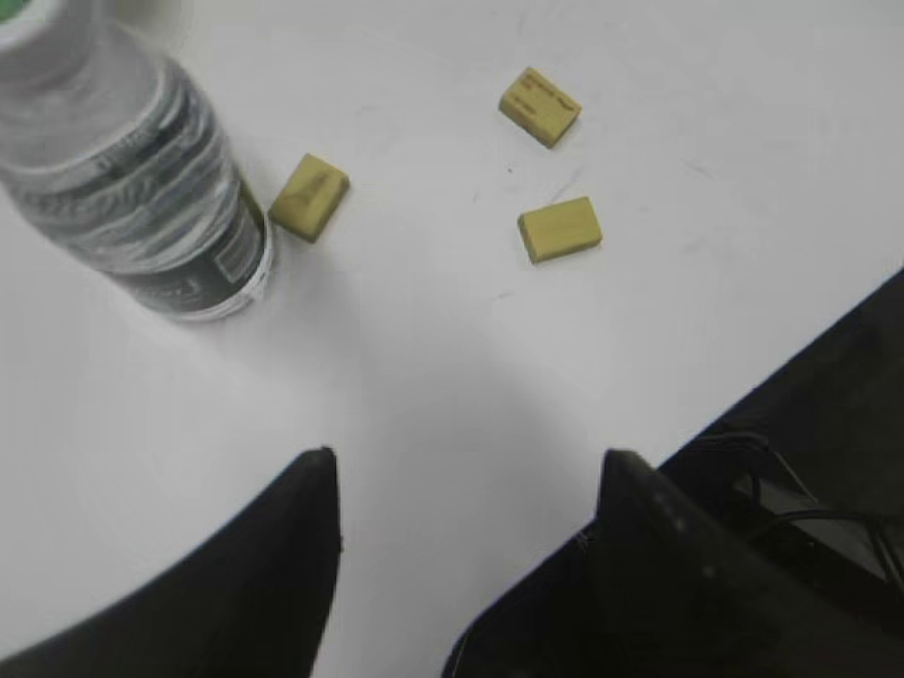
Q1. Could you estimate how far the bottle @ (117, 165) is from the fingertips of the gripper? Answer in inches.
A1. approx. 4.5 in

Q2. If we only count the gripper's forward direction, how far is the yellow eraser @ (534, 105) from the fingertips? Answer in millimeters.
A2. approx. 218 mm

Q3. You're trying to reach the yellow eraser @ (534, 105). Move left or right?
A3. right

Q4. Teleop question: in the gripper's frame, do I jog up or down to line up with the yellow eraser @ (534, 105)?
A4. up

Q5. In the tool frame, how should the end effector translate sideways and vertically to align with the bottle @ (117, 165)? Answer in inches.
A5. 3.2 in left, 1.9 in up

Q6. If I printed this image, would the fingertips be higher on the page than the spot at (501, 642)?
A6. yes

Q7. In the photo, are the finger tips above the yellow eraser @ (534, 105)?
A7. no

